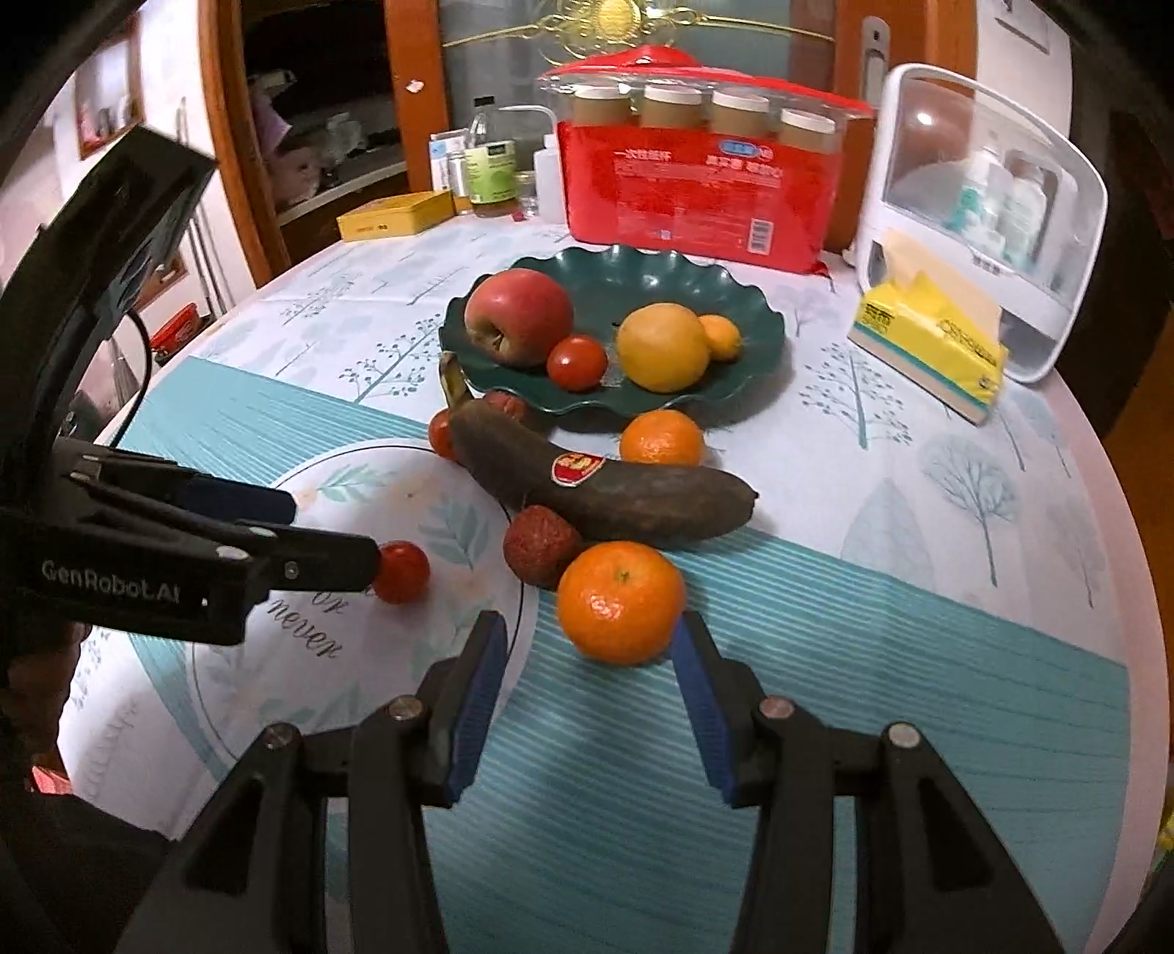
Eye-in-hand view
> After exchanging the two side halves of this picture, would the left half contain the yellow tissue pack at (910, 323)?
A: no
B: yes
B
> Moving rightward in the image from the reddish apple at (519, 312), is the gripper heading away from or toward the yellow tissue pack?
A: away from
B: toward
B
